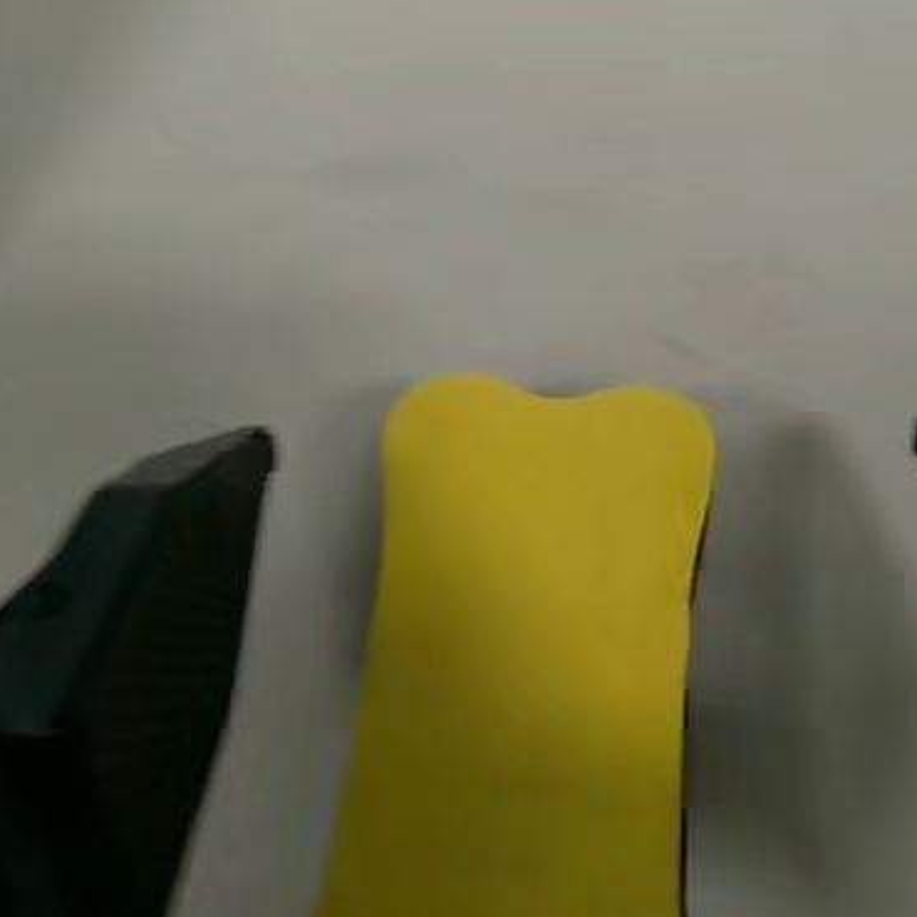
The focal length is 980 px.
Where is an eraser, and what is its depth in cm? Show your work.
Location: (534, 645)
Edge pixels: (366, 668), (687, 688)
Size in pixels = sqrt((687 - 366)**2 + (688 - 668)**2) = 322 px
Real size ~ 3.0 cm
Distance = focal length * real size / size in pixels = 980 * 3.0 / 322 = 9.1 cm
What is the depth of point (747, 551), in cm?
11.0
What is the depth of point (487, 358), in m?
0.12
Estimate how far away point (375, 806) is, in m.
0.09
